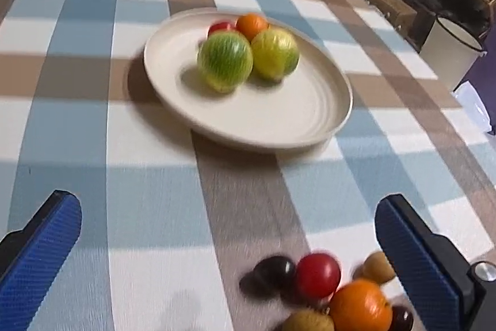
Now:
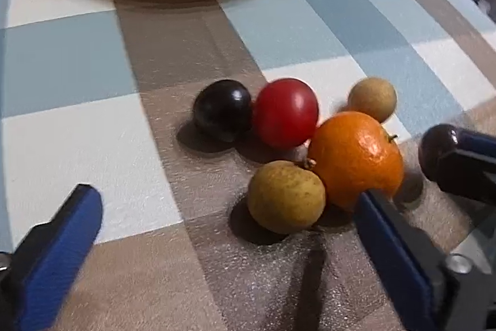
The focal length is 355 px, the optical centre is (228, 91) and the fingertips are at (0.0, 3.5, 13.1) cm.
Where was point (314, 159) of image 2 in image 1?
[332, 309]
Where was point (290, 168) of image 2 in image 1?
[314, 314]
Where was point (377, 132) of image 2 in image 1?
[378, 297]
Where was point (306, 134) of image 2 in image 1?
[329, 291]
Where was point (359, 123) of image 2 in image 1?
[367, 291]
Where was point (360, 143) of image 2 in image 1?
[365, 304]
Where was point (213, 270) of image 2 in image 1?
out of view
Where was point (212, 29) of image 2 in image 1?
[271, 193]
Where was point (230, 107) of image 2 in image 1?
[280, 274]
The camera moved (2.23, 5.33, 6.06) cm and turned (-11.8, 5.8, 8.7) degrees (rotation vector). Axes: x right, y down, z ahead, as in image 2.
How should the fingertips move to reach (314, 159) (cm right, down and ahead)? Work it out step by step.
In image 1: (332, 309)
Lens distortion: too large to triangulate
Depth by eye ~ 12.7 cm
Right of the camera = (x - centre x) * depth / focal length = (314 - 228) * 12.7 / 355 = 3.1 cm
Down from the camera = (y - centre y) * depth / focal length = (159 - 91) * 12.7 / 355 = 2.4 cm
Offset = (right, down, depth) - fingertips = (3.1, 2.4, 12.7) - (0.0, 3.5, 13.1) = (3.1, -1.1, -0.4) cm
Between the fingers? maybe
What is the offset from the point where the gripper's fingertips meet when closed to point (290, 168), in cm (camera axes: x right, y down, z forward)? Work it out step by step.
In image 1: (314, 314)
Lens distortion: too large to triangulate
Depth by eye ~ 12.0 cm
Right of the camera = (x - centre x) * depth / focal length = (290 - 228) * 12.0 / 355 = 2.1 cm
Down from the camera = (y - centre y) * depth / focal length = (168 - 91) * 12.0 / 355 = 2.6 cm
Offset = (right, down, depth) - fingertips = (2.1, 2.6, 12.0) - (0.0, 3.5, 13.1) = (2.1, -0.9, -1.1) cm
Between the fingers? maybe
